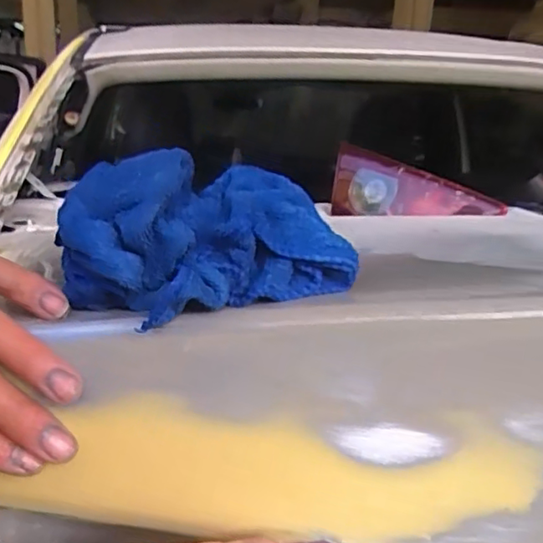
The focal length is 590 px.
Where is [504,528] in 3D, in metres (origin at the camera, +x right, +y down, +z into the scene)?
(0.097, 0.110, 0.262)

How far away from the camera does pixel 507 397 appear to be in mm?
245

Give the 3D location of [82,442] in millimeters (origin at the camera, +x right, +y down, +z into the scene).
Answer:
(-83, 75, 247)

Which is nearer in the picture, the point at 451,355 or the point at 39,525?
the point at 451,355

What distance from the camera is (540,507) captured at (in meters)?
0.260

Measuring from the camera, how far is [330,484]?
0.251 meters

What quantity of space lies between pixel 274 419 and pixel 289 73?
3.272 ft

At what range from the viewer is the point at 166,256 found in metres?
0.239

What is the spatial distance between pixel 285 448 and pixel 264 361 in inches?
1.53

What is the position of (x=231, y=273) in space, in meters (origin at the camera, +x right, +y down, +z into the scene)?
(-0.018, 0.001, 0.247)

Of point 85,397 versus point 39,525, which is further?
point 39,525

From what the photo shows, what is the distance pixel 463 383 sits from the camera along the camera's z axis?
0.242 meters

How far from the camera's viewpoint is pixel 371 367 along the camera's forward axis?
9.48 inches

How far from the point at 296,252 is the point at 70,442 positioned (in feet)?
0.415

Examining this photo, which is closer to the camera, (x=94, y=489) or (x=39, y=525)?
(x=94, y=489)

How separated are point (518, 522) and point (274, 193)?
0.174 m

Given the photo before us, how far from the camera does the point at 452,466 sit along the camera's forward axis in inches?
9.89

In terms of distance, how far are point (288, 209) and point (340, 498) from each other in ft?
0.408

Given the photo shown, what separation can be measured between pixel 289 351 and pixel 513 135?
76.57 inches

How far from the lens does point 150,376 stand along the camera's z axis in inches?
9.56

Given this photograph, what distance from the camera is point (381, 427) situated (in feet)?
0.802
